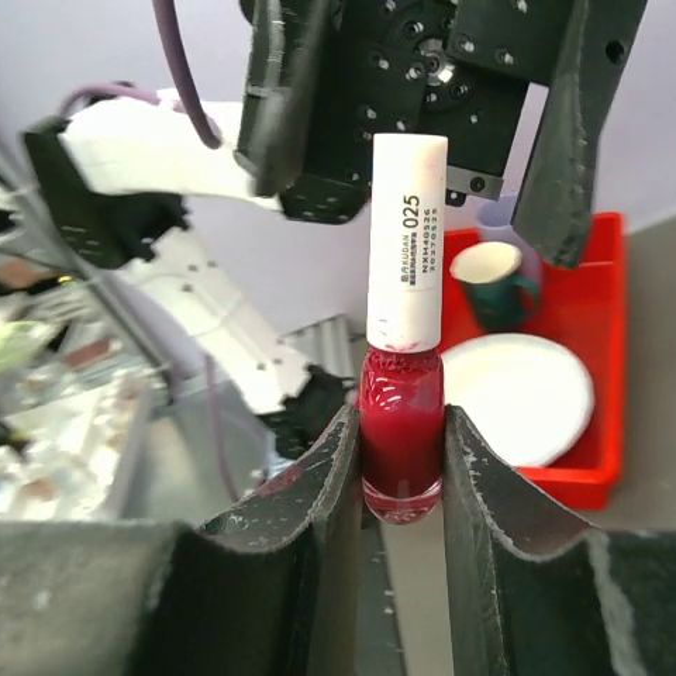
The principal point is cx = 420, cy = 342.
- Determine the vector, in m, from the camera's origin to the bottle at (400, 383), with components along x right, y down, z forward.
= -0.004, 0.009, 0.119
